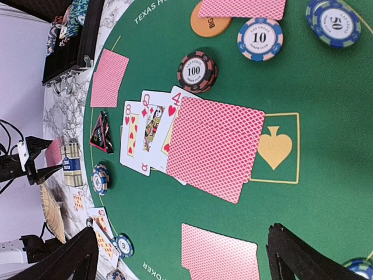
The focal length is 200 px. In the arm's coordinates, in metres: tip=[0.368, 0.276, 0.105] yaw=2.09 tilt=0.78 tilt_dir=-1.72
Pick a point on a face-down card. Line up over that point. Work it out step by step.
Face-down card: pixel (212, 149)
Going straight down, the gripper lands at: (247, 196)
Gap right in the picture ≈ -0.034 m
Gap up in the picture ≈ 0.041 m
Picture right, in the arm's axes = (cos(yaw), sin(yaw)) = (cos(2.09), sin(2.09)) = (-0.496, 0.868)
Picture up, in the arm's axes = (-sin(yaw), cos(yaw)) = (-0.868, -0.496)
Move = gap right × picture right + gap up × picture up = -0.034 × (-0.496, 0.868) + 0.041 × (-0.868, -0.496) = (-0.019, -0.050) m
New position = tip + move = (0.368, 0.276) + (-0.019, -0.050) = (0.349, 0.226) m
Distance to move = √((-0.019)² + (-0.050)²) = 0.053 m
Lined up before the move (within 0.02 m)? 0.053 ≥ 0.02, so no
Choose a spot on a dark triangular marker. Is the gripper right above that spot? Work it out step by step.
Dark triangular marker: pixel (100, 133)
Going straight down, the gripper lands at: (247, 196)
Gap right in the picture ≈ -0.222 m
Gap up in the picture ≈ 0.061 m
Picture right, in the arm's axes = (cos(yaw), sin(yaw)) = (cos(2.09), sin(2.09)) = (-0.496, 0.868)
Picture up, in the arm's axes = (-sin(yaw), cos(yaw)) = (-0.868, -0.496)
Move = gap right × picture right + gap up × picture up = -0.222 × (-0.496, 0.868) + 0.061 × (-0.868, -0.496) = (0.057, -0.223) m
New position = tip + move = (0.368, 0.276) + (0.057, -0.223) = (0.425, 0.053) m
Distance to move = √(0.057² + (-0.223)²) = 0.230 m
Lined up (within 0.02 m)? 0.230 ≥ 0.02, so no
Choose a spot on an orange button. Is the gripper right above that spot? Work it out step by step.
Orange button: pixel (210, 24)
Going straight down, the gripper lands at: (247, 196)
Gap right in the picture ≈ -0.029 m
Gap up in the picture ≈ 0.164 m
Picture right, in the arm's axes = (cos(yaw), sin(yaw)) = (cos(2.09), sin(2.09)) = (-0.496, 0.868)
Picture up, in the arm's axes = (-sin(yaw), cos(yaw)) = (-0.868, -0.496)
Move = gap right × picture right + gap up × picture up = -0.029 × (-0.496, 0.868) + 0.164 × (-0.868, -0.496) = (-0.128, -0.107) m
New position = tip + move = (0.368, 0.276) + (-0.128, -0.107) = (0.240, 0.169) m
Distance to move = √((-0.128)² + (-0.107)²) = 0.167 m
Lined up (within 0.02 m)? 0.167 ≥ 0.02, so no
